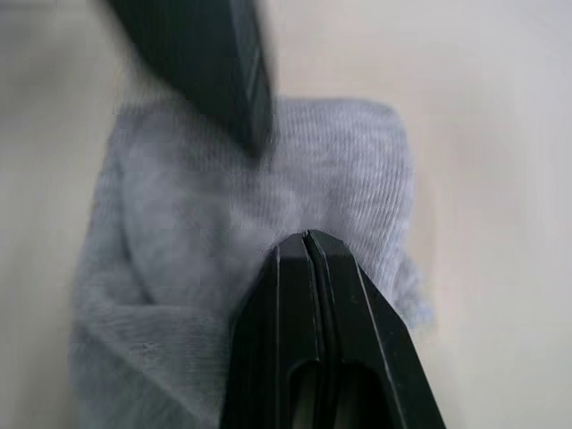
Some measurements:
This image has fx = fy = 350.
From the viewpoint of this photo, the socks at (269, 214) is 97 millimetres away.
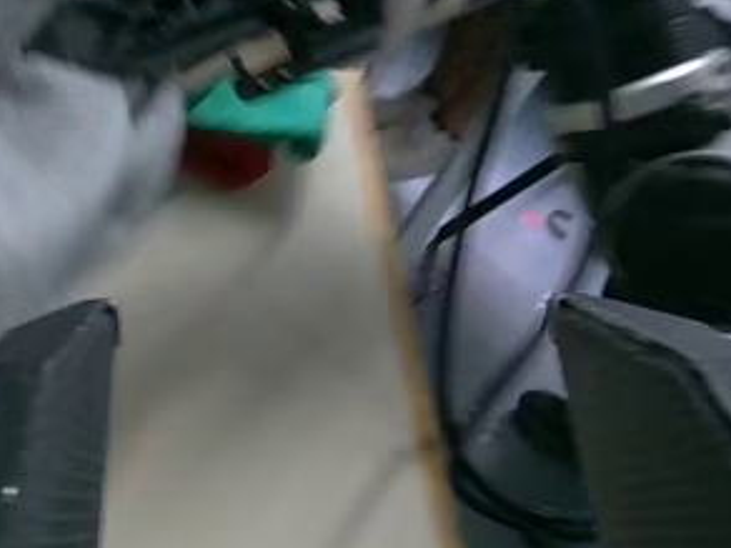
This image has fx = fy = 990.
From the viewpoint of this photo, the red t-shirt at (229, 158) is 390 millimetres away.
